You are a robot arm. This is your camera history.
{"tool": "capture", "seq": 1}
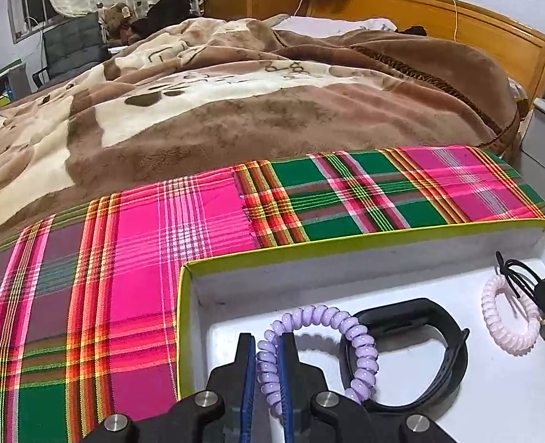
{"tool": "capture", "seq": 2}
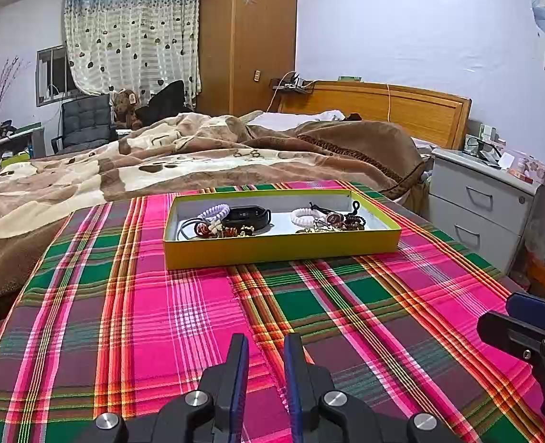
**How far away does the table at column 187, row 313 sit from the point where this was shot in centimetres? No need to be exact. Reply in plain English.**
It's about 23 centimetres away.

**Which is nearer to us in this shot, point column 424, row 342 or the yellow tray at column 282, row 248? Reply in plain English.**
Point column 424, row 342 sits closer.

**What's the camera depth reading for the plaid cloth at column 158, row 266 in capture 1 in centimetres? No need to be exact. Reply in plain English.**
Depth: 17 centimetres.

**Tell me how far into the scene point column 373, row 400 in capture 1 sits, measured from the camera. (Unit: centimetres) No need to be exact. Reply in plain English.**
11 centimetres from the camera.

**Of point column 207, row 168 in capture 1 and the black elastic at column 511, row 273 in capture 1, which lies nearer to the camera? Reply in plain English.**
The black elastic at column 511, row 273 in capture 1 sits closer.

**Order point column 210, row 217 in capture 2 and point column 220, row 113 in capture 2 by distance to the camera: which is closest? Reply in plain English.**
The nearer one is point column 210, row 217 in capture 2.

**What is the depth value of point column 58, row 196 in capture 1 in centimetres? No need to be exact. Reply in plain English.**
Close to 33 centimetres.

